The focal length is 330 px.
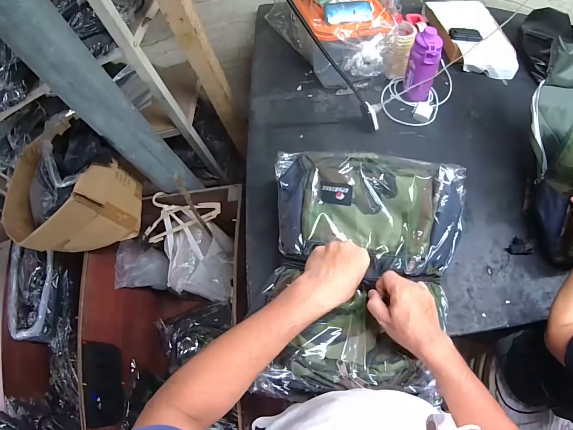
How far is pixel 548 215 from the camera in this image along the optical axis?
549mm

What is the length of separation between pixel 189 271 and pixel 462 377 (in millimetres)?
968

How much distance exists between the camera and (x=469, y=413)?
33.8 cm

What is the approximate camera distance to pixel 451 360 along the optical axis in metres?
0.391

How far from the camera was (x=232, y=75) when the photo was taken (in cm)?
146.6

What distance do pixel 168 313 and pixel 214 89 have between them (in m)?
0.991

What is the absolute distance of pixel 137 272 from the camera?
1222 mm

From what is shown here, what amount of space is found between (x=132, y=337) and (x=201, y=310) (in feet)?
1.102

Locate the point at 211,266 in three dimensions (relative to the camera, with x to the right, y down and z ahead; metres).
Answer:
(-0.269, 0.180, 1.152)

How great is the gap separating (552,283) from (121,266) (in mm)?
1436

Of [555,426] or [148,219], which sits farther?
[148,219]

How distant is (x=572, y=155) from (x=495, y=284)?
13.73 inches

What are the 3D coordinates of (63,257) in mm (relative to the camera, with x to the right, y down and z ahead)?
(-989, 143, 1202)

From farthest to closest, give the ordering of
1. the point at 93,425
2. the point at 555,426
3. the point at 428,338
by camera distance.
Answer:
the point at 93,425 → the point at 555,426 → the point at 428,338

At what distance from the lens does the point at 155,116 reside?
133.4cm

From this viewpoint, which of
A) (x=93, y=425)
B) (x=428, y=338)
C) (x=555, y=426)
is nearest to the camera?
(x=428, y=338)

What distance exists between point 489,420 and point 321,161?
520mm

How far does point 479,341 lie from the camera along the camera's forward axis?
891mm

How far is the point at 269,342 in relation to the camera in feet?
1.233

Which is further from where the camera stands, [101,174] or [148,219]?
[148,219]

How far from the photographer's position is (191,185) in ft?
3.468

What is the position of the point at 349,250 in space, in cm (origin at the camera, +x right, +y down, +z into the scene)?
(8.7, 4.9, 45.1)
